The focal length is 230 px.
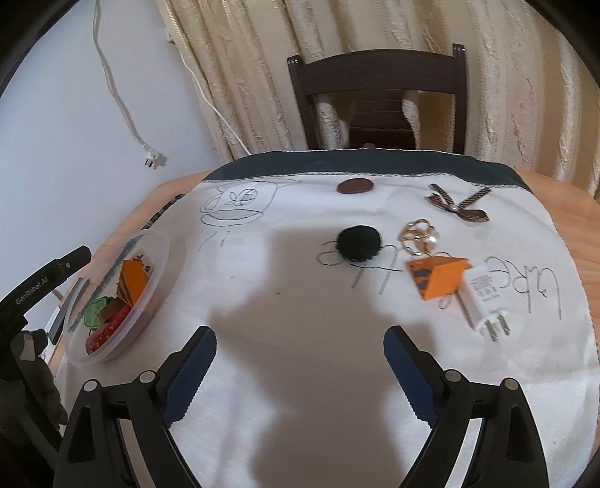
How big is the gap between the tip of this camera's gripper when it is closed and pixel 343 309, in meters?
0.051

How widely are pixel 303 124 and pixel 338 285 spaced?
1.642 feet

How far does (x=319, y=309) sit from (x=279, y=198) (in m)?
0.184

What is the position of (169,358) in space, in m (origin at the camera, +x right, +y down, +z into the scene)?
(-0.053, 0.038, 0.077)

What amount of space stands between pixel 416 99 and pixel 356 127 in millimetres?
158

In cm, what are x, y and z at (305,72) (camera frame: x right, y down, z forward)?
(1.2, -44.7, 39.8)

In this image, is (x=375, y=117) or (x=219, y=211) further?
(x=375, y=117)

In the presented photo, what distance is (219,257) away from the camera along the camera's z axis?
0.817ft

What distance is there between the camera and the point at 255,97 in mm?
513

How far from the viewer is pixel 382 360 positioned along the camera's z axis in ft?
0.441

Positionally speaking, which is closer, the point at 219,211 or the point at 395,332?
the point at 395,332

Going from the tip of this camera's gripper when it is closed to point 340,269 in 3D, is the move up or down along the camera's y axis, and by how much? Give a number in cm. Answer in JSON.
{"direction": "up", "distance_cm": 3.2}

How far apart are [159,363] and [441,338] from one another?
231 mm

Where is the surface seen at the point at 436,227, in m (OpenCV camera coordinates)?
(0.136, -0.038, 0.201)

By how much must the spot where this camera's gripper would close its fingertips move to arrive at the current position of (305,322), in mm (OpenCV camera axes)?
(2, 6, 40)

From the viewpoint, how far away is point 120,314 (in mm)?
184

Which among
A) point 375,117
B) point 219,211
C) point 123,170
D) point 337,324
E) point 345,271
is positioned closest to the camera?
point 337,324

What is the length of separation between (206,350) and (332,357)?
3.31 inches

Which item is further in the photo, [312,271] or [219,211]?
[219,211]

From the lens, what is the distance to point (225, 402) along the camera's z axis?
0.136m

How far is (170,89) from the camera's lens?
521 mm

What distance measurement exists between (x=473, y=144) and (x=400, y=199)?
0.344 meters

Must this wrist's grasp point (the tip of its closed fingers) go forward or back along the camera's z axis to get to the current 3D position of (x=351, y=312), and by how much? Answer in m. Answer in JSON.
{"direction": "forward", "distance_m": 0.036}

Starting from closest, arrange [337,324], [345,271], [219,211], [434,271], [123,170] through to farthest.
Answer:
[434,271], [337,324], [345,271], [219,211], [123,170]

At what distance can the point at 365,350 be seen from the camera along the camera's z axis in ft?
0.468

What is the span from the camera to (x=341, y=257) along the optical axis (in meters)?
0.205

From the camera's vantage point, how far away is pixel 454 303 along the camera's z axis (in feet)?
0.478
